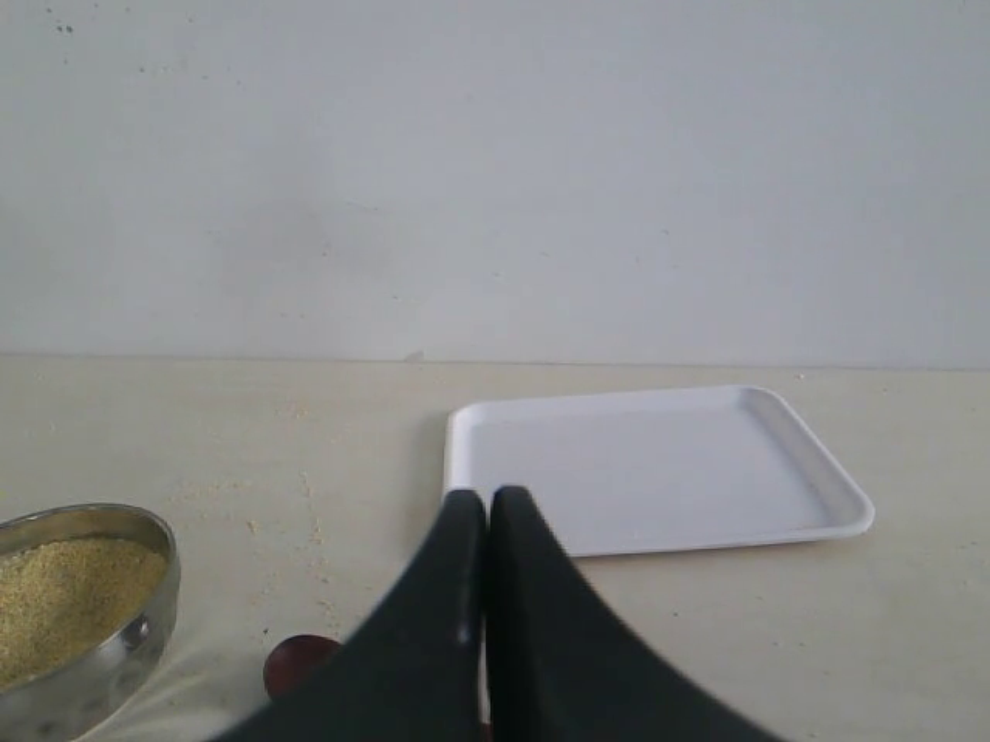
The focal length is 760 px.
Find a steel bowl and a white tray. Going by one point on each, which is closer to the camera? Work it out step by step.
Steel bowl: at (59, 704), depth ≈ 31.9 cm
White tray: at (669, 470), depth ≈ 53.3 cm
Comparison: 31.9 < 53.3
Closer to the camera: steel bowl
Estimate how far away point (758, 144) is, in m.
0.598
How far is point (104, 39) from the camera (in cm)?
65.8
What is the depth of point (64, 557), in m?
0.415
